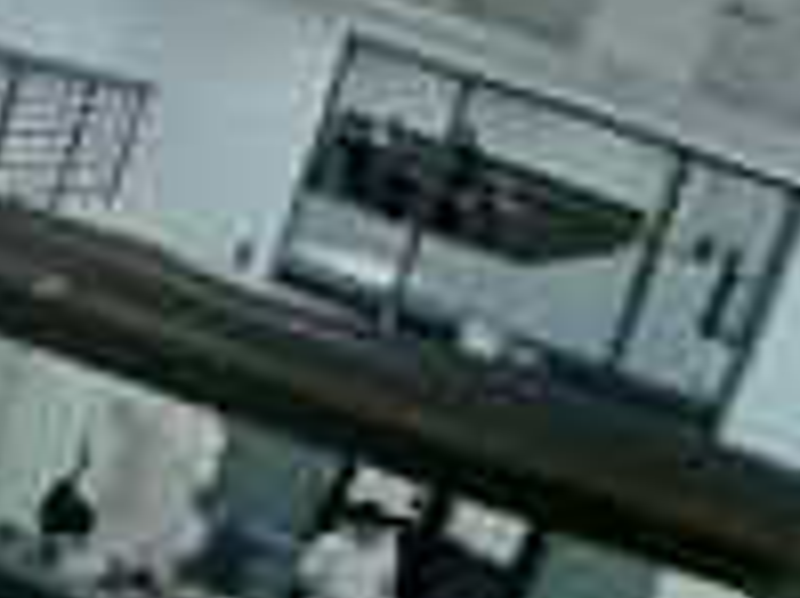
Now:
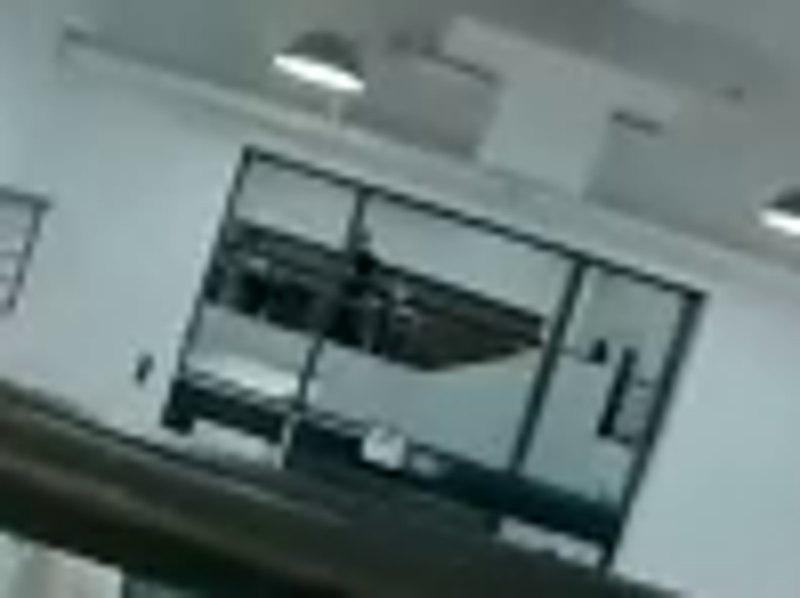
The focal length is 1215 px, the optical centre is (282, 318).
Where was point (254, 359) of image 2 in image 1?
[352, 248]
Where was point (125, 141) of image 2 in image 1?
[227, 27]
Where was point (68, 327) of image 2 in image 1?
[171, 213]
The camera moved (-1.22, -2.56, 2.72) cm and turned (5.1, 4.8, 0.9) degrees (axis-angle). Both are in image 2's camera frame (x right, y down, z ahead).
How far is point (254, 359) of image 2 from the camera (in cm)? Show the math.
Same point in image 1: (352, 248)
Lens distortion: small
Corrected for the turn = (352, 248) rotated by (-5.1, -4.8, -0.9) degrees = (250, 356)
Disparity in x = 250 − 254 = -4 px, too small to triangulate
Depth by eye ≈ 865.5 cm
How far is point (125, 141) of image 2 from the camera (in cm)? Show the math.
Same point in image 1: (227, 27)
Lens distortion: small
Corrected for the turn = (227, 27) rotated by (-5.1, -4.8, -0.9) degrees = (122, 139)
Disparity in x = 122 − 125 = -3 px, too small to triangulate
Depth by eye ≈ 843.7 cm
